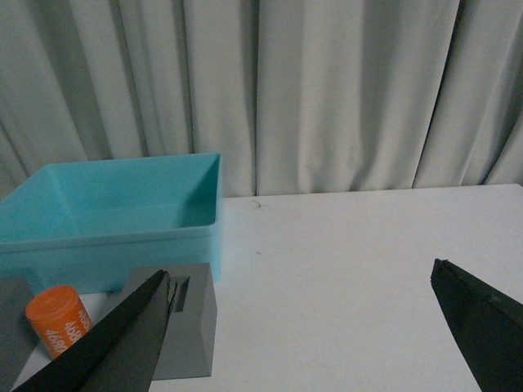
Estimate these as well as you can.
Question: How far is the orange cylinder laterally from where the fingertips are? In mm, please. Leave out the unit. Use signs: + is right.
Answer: -208

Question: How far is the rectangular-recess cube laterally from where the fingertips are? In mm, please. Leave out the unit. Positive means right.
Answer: -74

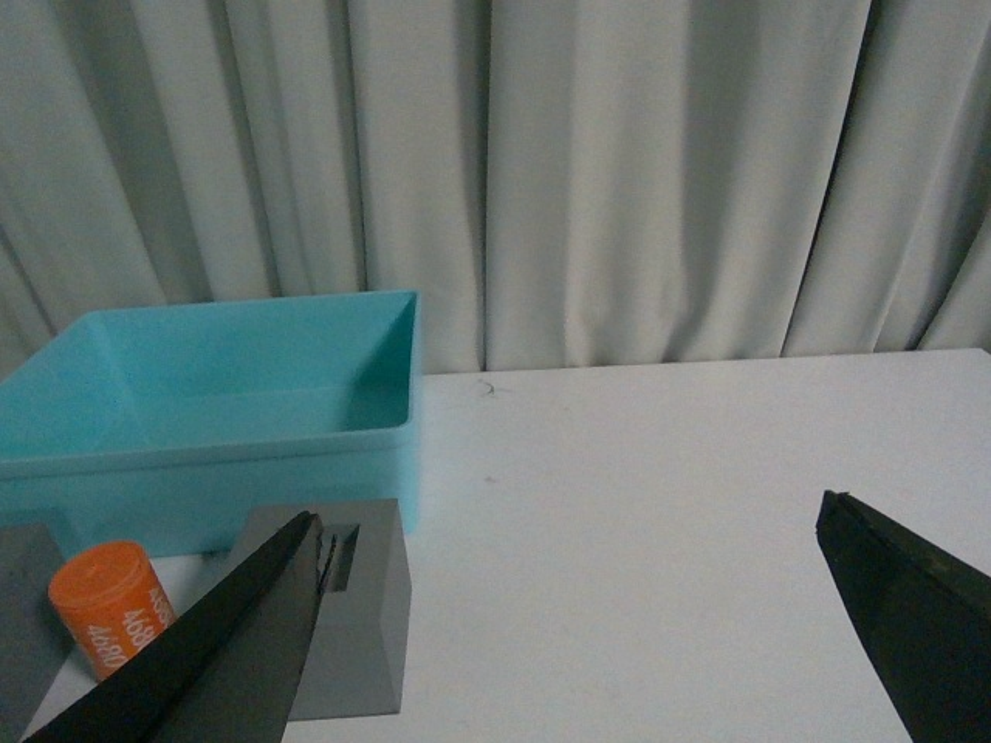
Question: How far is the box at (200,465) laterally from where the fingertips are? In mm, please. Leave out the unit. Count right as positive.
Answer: -198

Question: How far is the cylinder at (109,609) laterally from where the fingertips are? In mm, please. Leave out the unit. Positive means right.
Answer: -209

